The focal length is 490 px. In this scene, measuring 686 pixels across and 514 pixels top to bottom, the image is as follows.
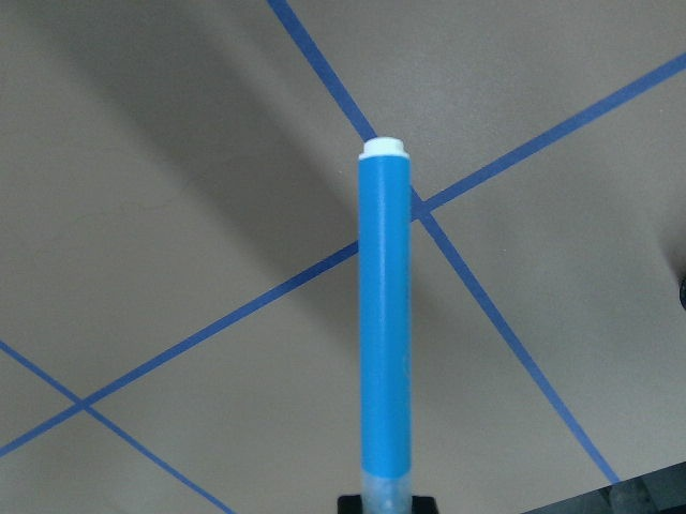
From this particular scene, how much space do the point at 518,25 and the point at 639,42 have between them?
0.248ft

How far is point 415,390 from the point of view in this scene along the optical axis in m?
0.472

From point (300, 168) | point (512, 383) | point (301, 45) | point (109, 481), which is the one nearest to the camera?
point (301, 45)

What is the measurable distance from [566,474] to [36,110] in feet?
1.942

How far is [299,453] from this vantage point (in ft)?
1.743

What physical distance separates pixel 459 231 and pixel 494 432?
23.9 centimetres

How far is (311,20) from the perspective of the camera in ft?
0.993

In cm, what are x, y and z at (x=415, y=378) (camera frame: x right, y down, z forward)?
(6.8, 11.6, 46.3)

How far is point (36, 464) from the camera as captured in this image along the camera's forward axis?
0.565m

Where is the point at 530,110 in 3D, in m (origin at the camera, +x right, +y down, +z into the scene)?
(0.123, -0.095, 0.326)

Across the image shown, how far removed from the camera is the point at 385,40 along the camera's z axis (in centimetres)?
30.6

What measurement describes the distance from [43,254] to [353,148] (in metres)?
0.271

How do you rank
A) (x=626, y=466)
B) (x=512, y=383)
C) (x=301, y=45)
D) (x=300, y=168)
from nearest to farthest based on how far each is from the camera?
(x=301, y=45) < (x=300, y=168) < (x=512, y=383) < (x=626, y=466)

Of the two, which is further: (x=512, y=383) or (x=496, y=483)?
(x=496, y=483)

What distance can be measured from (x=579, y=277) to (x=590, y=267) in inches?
0.47

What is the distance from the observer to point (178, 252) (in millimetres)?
398

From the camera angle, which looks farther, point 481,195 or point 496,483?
point 496,483

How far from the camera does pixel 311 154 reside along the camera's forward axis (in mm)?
349

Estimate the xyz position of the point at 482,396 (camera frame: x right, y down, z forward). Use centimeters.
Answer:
(13.3, 13.5, 47.1)

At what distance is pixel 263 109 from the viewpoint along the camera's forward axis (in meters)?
0.333

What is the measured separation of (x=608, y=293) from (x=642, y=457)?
0.226 metres

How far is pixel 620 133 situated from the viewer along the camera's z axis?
0.331 metres

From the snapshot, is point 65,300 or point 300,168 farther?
point 65,300
